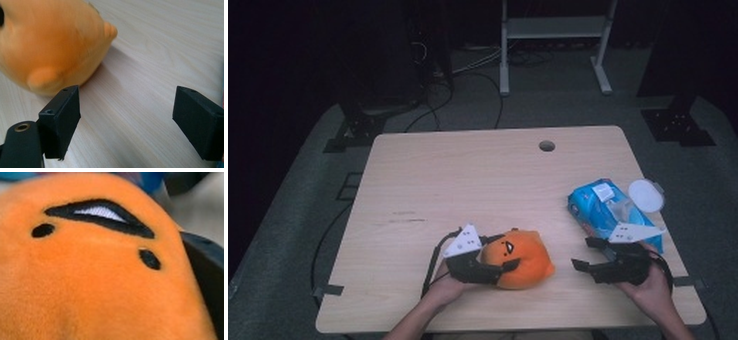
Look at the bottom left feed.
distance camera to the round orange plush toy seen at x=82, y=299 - 7.4 centimeters
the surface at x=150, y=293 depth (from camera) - 8.0 centimeters
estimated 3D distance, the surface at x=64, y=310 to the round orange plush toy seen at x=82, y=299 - 0.5 centimeters
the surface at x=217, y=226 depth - 32.9 centimeters
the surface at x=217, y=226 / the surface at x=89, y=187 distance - 25.0 centimeters
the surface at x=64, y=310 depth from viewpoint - 7.2 centimeters
